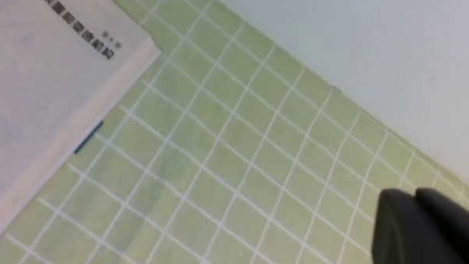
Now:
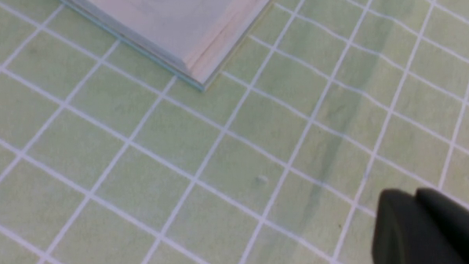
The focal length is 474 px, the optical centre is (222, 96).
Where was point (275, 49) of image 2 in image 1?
[59, 212]
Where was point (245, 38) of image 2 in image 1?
[34, 201]
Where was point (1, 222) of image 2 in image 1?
out of view
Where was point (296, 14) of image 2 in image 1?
[86, 175]
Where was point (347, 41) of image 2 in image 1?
[123, 203]
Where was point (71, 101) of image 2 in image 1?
out of view
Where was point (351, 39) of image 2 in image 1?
[127, 201]
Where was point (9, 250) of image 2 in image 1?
out of view
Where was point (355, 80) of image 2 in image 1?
[121, 241]
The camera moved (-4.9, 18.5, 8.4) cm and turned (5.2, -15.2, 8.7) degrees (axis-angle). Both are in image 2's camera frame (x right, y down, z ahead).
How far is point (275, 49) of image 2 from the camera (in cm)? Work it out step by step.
In image 1: (59, 212)
Lens distortion: small
With the camera's turn undone = (59, 212) rotated by (-5.2, 15.2, -8.7) degrees = (210, 266)
Disparity in y = 266 - 49 = 217 px
Pixels from centre = 266 - 96 = 170 px
Depth = (focal length * move down - pixels from centre * move ahead) / disparity = (474 * 18.5 - 170 * 8.4) / 217 = (8769 - 1428) / 217 = 7341 / 217 = 33.8 cm
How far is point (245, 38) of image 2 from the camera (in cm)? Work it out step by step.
In image 1: (34, 201)
Lens distortion: small
With the camera's turn undone = (34, 201) rotated by (-5.2, 15.2, -8.7) degrees = (185, 256)
Disparity in y = 256 - 38 = 218 px
Pixels from centre = 256 - 96 = 160 px
Depth = (focal length * move down - pixels from centre * move ahead) / disparity = (474 * 18.5 - 160 * 8.4) / 218 = (8769 - 1344) / 218 = 7425 / 218 = 34.1 cm
